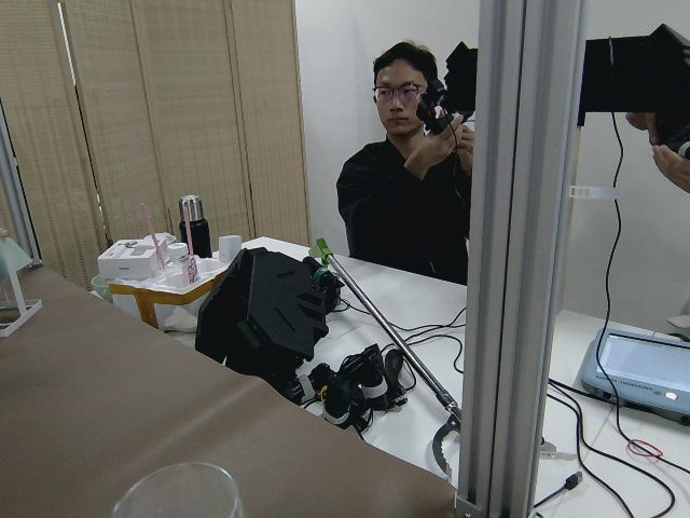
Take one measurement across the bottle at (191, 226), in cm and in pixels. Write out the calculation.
Physical size ≈ 6.5 cm
Edge pixels: (180, 229), (207, 224)
Size in the image = √((207 - 180)² + (229 - 224)²) = 27 px
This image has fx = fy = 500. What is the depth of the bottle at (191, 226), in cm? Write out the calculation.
Distance from the camera = focal length × physical size / size in the image = 500 × 6.5 / 27 = 120.4 cm
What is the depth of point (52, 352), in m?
0.81
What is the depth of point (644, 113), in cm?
86.1
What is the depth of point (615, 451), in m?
0.69
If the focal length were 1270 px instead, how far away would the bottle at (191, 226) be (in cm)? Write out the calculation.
Distance from the camera = focal length × physical size / size in the image = 1270 × 6.5 / 27 = 305.7 cm
